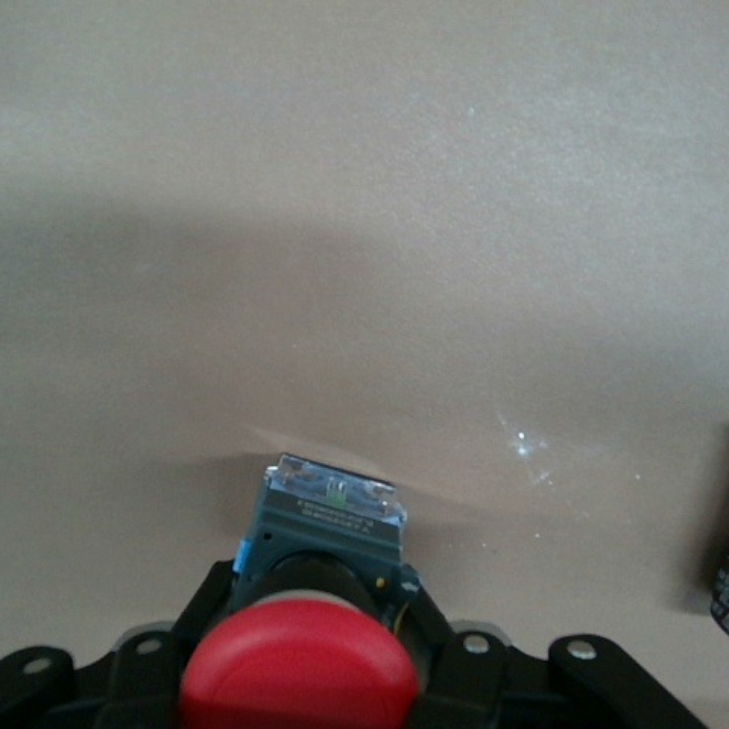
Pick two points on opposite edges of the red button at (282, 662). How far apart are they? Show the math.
True size ≈ 3.5 cm
Edge pixels: (189, 662), (410, 662)
Size in the image = 410 − 189 = 221 px
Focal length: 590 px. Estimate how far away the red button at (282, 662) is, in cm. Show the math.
Distance from the camera = focal length × true size / size in the image = 590 × 3.5 / 221 = 9.3 cm
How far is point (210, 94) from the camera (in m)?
0.136
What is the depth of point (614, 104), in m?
0.142
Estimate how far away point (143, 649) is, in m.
0.115
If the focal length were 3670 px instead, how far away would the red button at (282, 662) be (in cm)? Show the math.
Distance from the camera = focal length × true size / size in the image = 3670 × 3.5 / 221 = 58.1 cm
